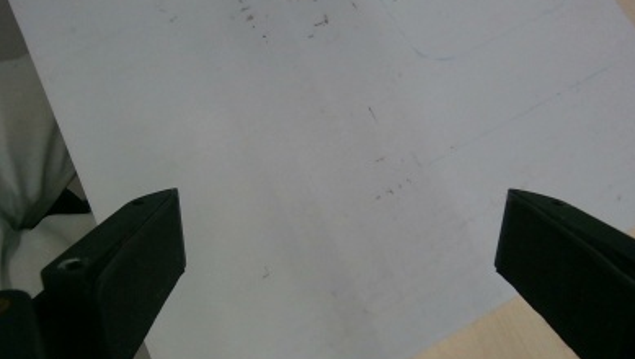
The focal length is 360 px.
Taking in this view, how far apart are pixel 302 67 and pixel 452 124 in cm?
13.7

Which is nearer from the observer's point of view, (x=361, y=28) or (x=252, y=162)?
(x=252, y=162)

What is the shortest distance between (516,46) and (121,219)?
357mm

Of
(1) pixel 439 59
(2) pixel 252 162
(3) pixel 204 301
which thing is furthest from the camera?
(1) pixel 439 59

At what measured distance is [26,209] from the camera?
444 millimetres

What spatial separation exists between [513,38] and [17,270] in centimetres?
55.6

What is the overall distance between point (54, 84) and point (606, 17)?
496 millimetres

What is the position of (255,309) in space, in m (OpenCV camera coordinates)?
(-0.046, 0.097, 0.261)

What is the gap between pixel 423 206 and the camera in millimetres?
286

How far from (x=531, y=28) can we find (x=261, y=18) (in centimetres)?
24.5

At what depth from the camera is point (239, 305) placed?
10.26 inches

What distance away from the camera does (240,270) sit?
10.50 inches

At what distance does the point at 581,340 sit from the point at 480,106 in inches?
10.67

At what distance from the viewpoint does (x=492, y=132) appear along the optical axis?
11.98 inches

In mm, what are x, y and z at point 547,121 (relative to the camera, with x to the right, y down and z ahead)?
(197, -50, 310)

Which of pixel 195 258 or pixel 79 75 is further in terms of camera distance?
pixel 79 75

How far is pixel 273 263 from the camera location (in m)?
0.269

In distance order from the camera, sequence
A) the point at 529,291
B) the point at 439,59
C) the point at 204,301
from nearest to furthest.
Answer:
the point at 529,291, the point at 204,301, the point at 439,59

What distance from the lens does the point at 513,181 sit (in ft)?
0.969

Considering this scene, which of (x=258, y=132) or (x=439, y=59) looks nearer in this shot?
(x=258, y=132)

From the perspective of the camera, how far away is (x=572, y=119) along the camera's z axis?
1.022 feet

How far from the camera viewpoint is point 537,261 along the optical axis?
0.082m

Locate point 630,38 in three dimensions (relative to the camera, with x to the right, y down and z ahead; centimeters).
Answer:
(28.5, -12.9, 33.3)
